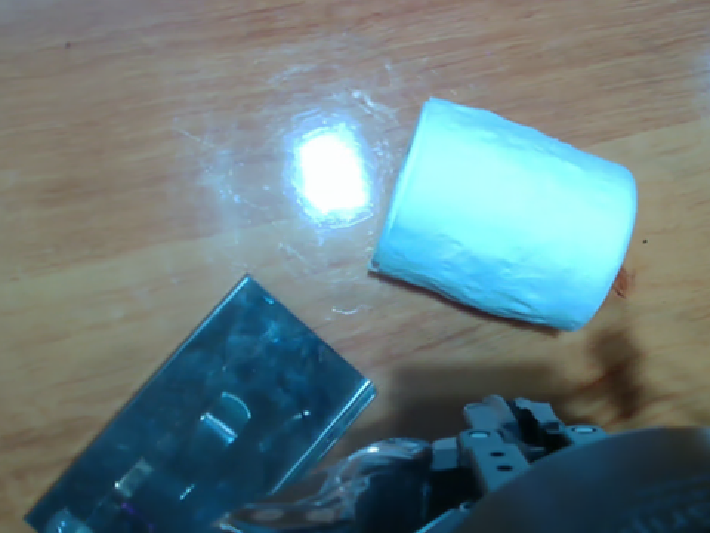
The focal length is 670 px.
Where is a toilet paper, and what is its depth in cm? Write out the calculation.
Position in the image: (511, 221)
Endpoints: (398, 181), (623, 257)
Span in the image = √((623 − 398)² + (257 − 181)²) = 237 px
Actual span ≈ 11.0 cm
Distance from the camera = focal length × actual span / span in the image = 670 × 11.0 / 237 = 31.1 cm
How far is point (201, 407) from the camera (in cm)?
38.2
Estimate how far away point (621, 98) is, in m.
0.397
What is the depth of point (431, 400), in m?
0.393
